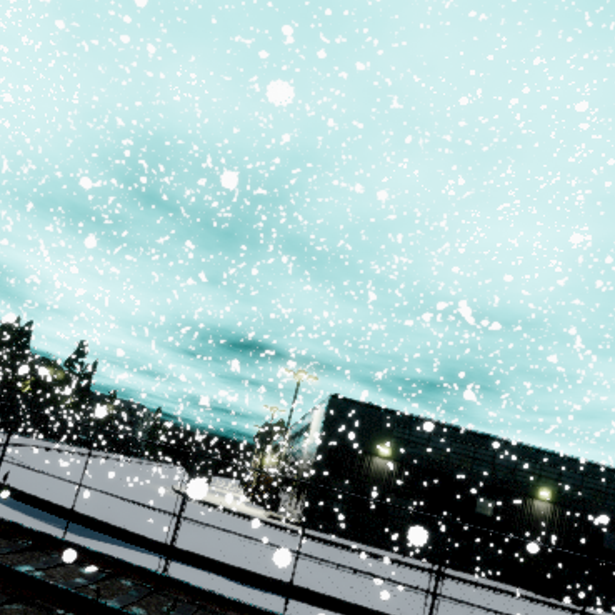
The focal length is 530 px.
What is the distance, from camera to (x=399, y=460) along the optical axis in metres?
31.4

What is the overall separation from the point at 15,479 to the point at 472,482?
25.7 m

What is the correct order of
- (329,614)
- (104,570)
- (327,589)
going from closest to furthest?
(104,570)
(329,614)
(327,589)

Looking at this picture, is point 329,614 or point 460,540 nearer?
point 329,614

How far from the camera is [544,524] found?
1169 inches

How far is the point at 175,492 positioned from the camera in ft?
105

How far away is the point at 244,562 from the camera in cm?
1088

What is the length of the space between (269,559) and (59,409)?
55.7 meters

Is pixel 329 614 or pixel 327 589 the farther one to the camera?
pixel 327 589

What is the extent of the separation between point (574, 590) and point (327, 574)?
2448 cm

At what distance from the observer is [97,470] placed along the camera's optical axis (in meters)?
33.0

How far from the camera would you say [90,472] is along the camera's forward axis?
29.9m

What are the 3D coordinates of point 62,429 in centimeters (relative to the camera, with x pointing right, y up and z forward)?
(-3125, -1576, 6247)

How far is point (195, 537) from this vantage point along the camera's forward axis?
41.4ft

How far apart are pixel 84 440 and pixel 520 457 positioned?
61876 mm

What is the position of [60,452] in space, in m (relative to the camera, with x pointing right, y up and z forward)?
(-21.43, -12.76, 42.28)

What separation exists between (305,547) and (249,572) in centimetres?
1192

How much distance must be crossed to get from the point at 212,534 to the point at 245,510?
56.0 feet

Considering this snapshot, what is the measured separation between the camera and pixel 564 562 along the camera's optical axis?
30.9 m

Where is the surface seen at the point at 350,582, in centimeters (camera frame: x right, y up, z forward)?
(104, -686, 1260)

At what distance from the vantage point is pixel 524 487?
105 feet

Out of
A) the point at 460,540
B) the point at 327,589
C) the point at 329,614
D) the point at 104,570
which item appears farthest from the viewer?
the point at 460,540
